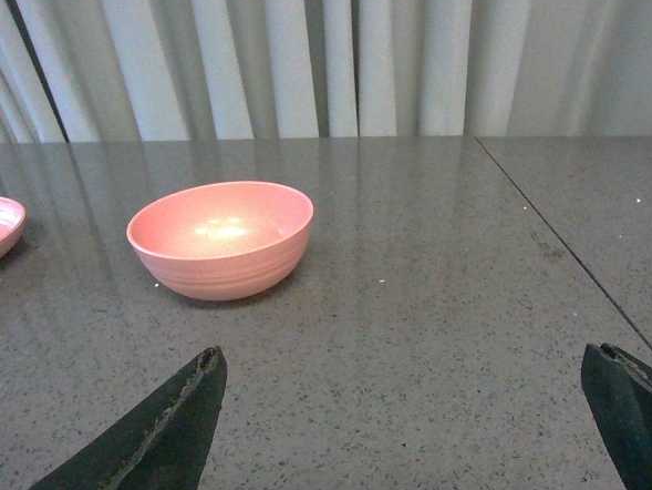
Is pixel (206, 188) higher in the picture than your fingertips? yes
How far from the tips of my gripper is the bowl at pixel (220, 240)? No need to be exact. 318 mm
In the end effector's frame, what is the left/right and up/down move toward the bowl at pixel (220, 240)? left by 128 mm; down by 113 mm
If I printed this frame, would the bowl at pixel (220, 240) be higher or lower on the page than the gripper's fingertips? higher
